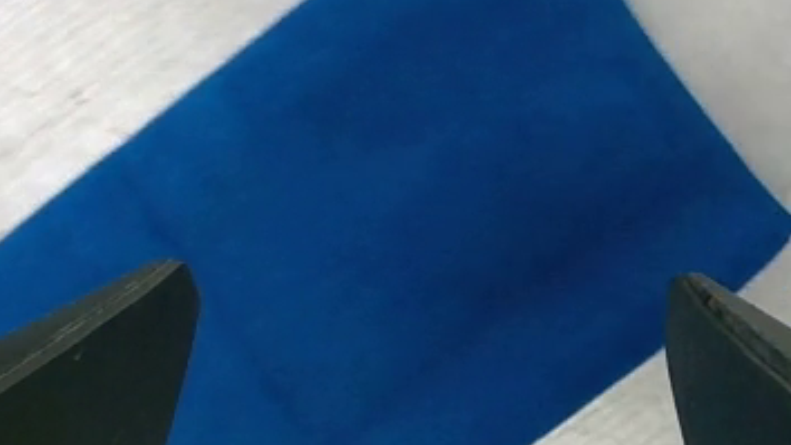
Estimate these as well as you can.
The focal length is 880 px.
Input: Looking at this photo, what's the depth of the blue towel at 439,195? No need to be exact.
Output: 11in.
